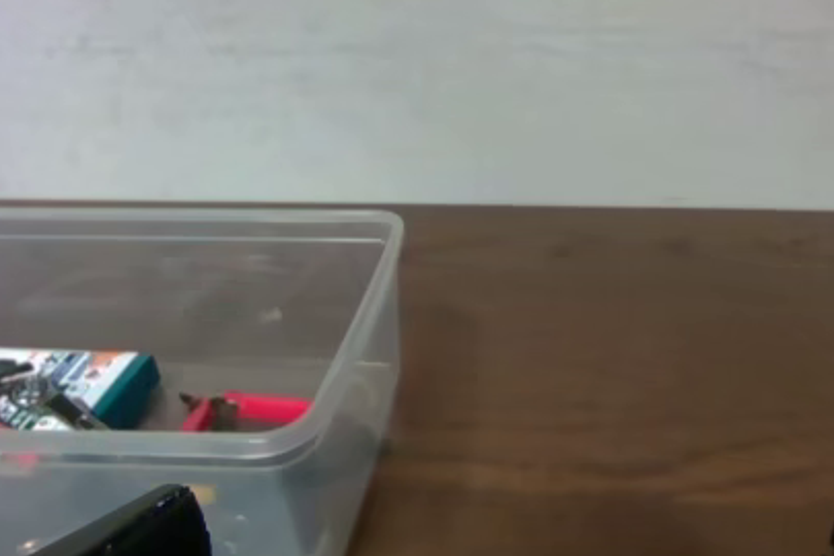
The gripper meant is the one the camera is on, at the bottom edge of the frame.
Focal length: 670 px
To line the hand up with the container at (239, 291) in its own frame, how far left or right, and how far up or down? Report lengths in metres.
It's 0.164 metres to the left and 0.095 metres down in the gripper's frame.
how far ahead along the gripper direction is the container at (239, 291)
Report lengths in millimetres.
297 millimetres along the approach axis.
